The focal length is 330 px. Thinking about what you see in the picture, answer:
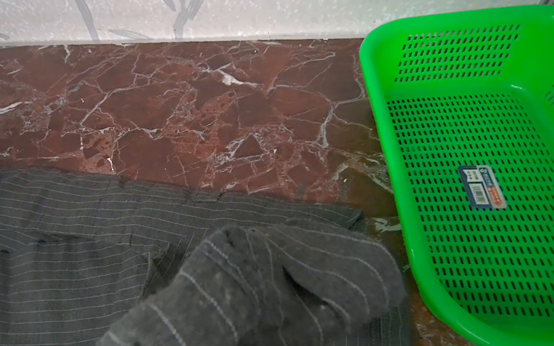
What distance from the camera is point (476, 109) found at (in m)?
0.528

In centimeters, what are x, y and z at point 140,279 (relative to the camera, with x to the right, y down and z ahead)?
(-16.8, 12.3, 38.2)

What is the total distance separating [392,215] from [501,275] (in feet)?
0.361

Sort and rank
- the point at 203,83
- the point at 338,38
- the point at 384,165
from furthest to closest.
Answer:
the point at 338,38 → the point at 203,83 → the point at 384,165

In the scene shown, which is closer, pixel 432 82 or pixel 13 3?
pixel 432 82

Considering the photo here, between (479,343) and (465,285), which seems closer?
(479,343)

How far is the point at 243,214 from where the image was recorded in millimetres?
438

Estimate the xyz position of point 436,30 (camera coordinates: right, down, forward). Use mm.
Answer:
(200, -177, 490)

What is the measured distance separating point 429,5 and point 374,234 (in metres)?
0.401

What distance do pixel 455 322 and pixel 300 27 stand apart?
1.695 feet

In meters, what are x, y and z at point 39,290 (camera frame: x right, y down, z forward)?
(-0.297, 0.140, 0.362)

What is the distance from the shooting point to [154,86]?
0.570 meters

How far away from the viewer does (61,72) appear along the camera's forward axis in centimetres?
59.6

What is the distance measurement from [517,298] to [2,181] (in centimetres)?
67.6

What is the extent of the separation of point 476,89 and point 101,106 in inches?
23.32

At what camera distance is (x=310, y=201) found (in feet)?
1.503

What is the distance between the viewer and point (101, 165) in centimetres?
48.1

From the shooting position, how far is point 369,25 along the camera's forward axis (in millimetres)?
647

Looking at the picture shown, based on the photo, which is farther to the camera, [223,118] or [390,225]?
[223,118]

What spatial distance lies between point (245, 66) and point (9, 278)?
0.482m

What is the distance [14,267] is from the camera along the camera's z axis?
37.9 cm

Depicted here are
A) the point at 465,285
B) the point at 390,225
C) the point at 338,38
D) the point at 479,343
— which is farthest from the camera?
the point at 338,38

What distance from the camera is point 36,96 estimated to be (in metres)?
0.564
